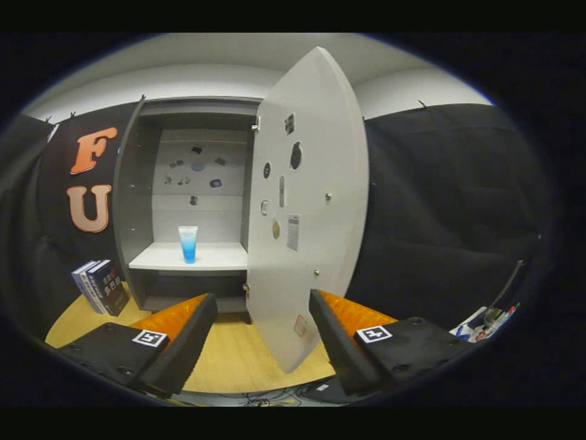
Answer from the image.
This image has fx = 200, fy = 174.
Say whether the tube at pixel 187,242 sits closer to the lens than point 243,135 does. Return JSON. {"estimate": true}
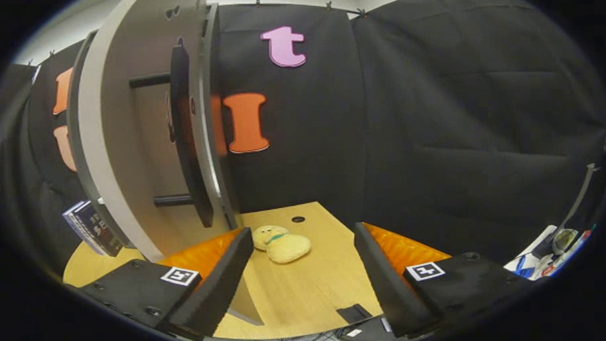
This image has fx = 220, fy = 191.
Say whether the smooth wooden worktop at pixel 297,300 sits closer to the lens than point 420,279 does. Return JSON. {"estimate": false}
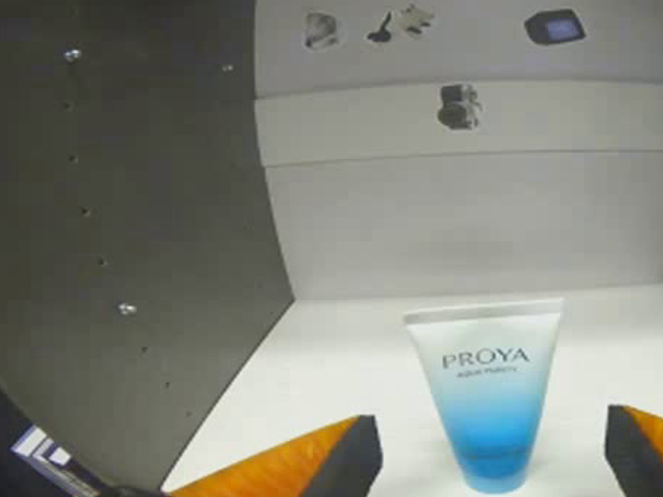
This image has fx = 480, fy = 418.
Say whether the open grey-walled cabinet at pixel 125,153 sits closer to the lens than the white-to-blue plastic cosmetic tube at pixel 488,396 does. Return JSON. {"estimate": false}
